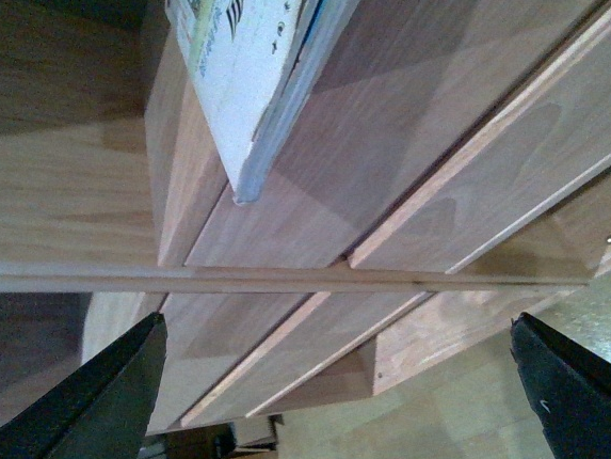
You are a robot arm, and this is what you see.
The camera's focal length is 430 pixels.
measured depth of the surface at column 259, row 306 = 41.5 cm.
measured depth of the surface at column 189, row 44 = 24.5 cm.
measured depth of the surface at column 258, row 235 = 30.7 cm.
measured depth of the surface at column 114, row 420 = 7.7 cm.
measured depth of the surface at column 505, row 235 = 44.2 cm.
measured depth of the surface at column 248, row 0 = 16.7 cm.
